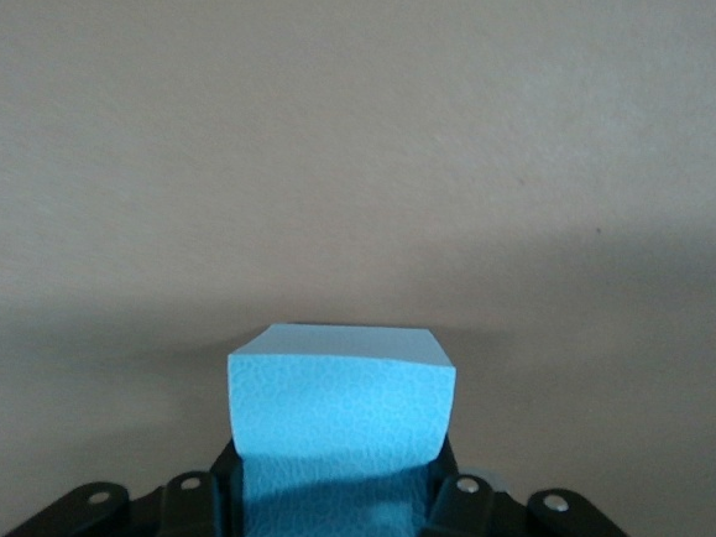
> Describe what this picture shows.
A black gripper holds a light blue block with a textured face in front of a plain greyish-beige surface.
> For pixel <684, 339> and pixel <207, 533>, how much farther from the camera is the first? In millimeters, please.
106 mm.
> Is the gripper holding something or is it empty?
Holding something
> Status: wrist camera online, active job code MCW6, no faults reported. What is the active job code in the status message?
The active job code is MCW6.
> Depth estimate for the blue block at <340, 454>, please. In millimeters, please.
121 mm.
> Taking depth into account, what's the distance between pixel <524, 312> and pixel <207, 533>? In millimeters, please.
143 mm.
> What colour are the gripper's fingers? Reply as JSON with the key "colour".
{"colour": "black"}
